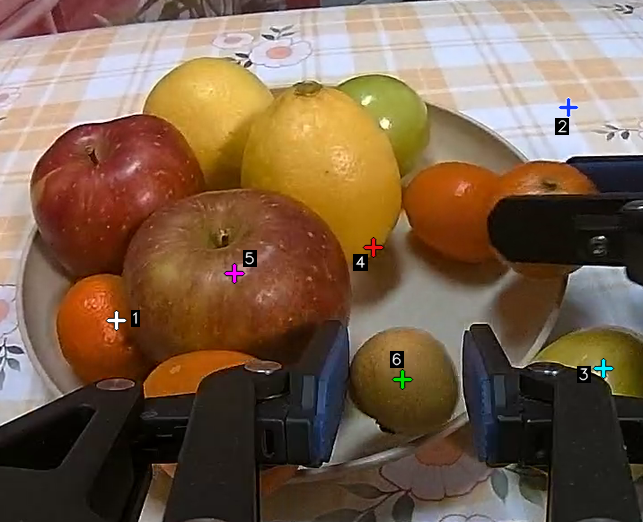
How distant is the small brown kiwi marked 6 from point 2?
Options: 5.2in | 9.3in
9.3in
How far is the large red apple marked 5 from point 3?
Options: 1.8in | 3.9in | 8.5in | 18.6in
3.9in
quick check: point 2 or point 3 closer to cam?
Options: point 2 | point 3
point 3
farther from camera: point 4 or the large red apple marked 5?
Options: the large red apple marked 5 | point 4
point 4
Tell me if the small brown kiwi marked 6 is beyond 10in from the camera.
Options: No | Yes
No
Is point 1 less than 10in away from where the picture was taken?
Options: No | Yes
Yes
